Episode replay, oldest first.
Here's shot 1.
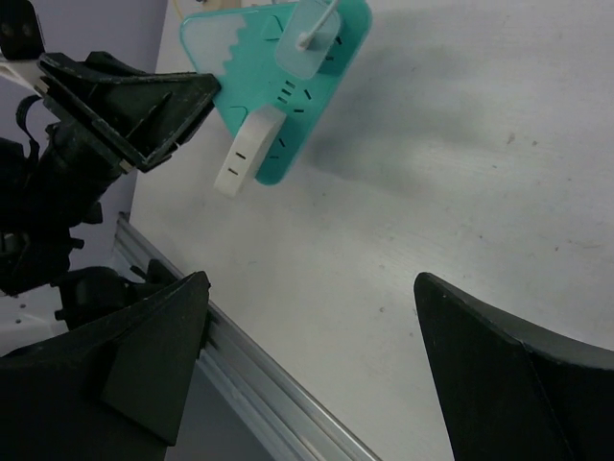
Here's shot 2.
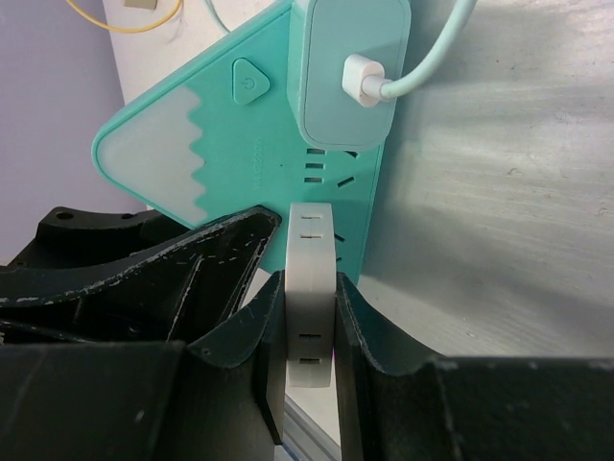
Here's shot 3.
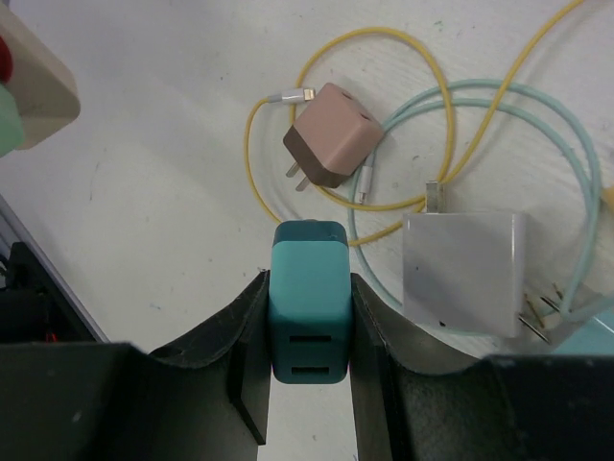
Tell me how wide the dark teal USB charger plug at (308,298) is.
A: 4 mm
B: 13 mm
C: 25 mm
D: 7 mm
C
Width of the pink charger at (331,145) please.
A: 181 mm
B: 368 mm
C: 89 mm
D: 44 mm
D
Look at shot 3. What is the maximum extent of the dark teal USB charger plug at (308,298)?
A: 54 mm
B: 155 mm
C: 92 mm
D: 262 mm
A
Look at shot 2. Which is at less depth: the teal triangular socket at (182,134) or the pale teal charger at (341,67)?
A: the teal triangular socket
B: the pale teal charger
B
